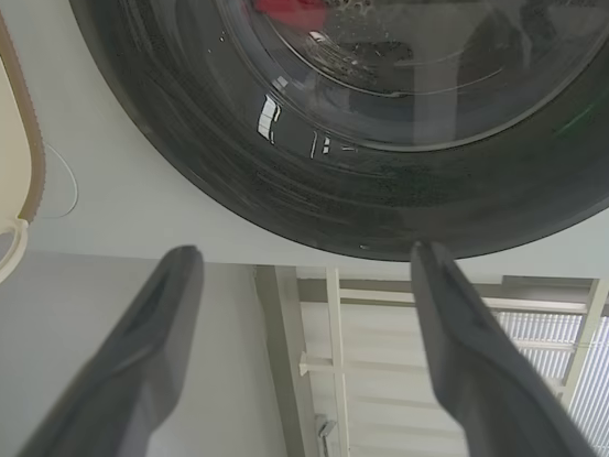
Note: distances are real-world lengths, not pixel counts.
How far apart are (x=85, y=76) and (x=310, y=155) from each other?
0.676 feet

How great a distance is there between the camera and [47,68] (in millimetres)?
452

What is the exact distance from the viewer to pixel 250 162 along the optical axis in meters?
0.449

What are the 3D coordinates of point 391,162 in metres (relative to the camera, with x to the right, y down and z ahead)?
(0.074, -0.055, 0.449)

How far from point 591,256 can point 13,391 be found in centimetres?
69.0

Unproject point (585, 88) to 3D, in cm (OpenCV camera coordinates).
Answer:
(20.3, -10.0, 37.7)

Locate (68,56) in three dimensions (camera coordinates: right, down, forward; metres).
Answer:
(-0.200, -0.145, 0.443)

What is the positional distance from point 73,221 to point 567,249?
1.586 ft

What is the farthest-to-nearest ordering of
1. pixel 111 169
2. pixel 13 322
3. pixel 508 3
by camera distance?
pixel 13 322 → pixel 111 169 → pixel 508 3

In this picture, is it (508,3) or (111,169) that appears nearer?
(508,3)

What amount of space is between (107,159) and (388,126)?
264 mm

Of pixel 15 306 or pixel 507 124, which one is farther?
pixel 15 306

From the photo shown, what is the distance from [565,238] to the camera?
485 mm

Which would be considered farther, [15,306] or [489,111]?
[15,306]

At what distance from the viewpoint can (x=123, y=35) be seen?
388mm

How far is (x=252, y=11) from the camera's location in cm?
44.7

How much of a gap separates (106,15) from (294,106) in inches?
6.74

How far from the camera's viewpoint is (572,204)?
16.30 inches

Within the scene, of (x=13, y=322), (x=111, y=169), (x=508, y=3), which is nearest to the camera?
(x=508, y=3)

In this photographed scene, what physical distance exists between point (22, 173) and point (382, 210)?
12.30 inches

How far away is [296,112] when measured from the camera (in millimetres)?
468

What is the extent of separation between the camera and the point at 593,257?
1.620ft

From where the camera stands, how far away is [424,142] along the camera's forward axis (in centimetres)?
45.3
